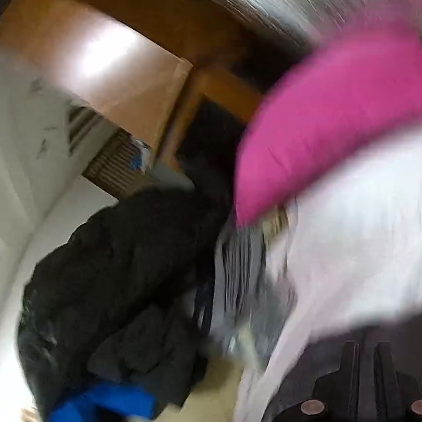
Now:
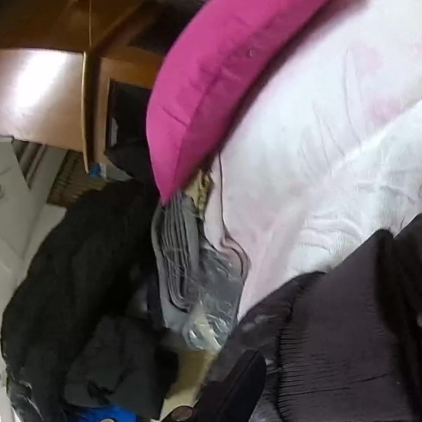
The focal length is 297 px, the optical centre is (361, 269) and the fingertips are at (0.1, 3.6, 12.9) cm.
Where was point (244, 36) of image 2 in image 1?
[361, 123]
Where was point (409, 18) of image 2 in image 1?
out of view
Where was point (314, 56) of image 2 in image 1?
[402, 152]
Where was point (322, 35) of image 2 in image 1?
[409, 135]
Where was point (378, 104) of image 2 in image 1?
out of view
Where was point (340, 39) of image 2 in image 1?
out of view
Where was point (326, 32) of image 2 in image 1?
[413, 134]
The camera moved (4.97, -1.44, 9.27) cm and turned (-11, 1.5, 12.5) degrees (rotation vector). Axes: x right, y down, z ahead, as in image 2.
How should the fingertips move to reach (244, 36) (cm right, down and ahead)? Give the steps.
Same point in image 1: (361, 123)
Lens distortion: too large to triangulate
Depth: about 18.2 cm
Right of the camera: about -10.1 cm
Down from the camera: about -20.1 cm
Offset = (right, down, depth) - fingertips = (-10.1, -20.1, 18.2) - (0.1, 3.6, 12.9) = (-10.2, -23.7, 5.3) cm
Would closing now pinch that exact spot? no
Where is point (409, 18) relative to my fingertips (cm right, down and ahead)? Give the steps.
Same point in image 1: out of view, so can't triangulate
Depth: about 17.2 cm
Right of the camera: about 3.8 cm
Down from the camera: about -20.1 cm
Offset = (right, down, depth) - fingertips = (3.8, -20.1, 17.2) - (0.1, 3.6, 12.9) = (3.7, -23.7, 4.3) cm
Would closing now pinch that exact spot? no
